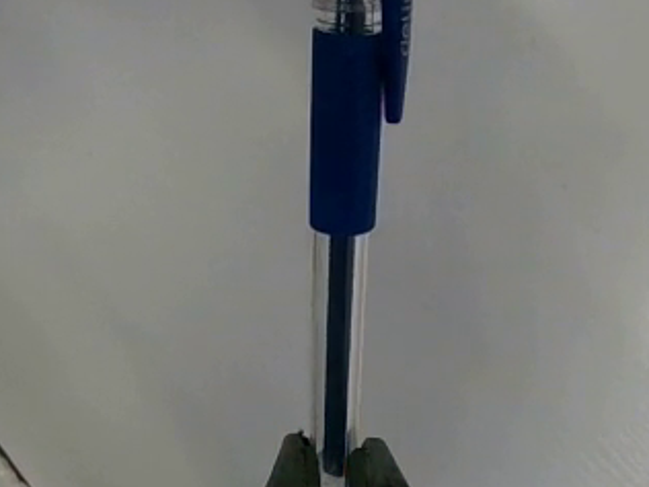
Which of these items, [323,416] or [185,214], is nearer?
[323,416]

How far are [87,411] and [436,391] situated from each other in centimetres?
17.6

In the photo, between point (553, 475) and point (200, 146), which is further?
point (200, 146)

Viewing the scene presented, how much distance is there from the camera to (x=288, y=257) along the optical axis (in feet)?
1.160

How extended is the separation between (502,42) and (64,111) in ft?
0.680

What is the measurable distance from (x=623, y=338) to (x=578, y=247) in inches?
1.52

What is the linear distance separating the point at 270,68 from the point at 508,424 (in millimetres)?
180

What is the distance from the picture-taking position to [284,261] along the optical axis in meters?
0.354

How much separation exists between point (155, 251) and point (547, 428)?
0.192 m

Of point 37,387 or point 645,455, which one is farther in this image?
point 37,387

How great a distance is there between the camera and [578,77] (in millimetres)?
310

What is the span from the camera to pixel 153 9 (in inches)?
14.92

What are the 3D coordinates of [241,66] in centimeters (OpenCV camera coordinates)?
(-3.6, -7.6, 36.2)

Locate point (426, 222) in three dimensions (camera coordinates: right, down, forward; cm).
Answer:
(4.2, -0.8, 33.1)

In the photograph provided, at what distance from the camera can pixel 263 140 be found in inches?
14.11

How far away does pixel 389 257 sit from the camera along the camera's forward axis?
1.105 feet

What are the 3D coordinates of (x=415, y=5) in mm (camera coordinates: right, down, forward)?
(37, -95, 334)

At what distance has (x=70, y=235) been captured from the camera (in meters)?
0.395

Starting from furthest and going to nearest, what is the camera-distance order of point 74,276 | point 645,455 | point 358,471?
1. point 74,276
2. point 645,455
3. point 358,471

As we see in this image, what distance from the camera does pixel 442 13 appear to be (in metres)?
0.330

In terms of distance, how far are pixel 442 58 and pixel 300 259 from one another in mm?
101

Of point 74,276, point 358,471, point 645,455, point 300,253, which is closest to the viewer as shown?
point 358,471

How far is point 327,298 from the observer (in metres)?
0.124
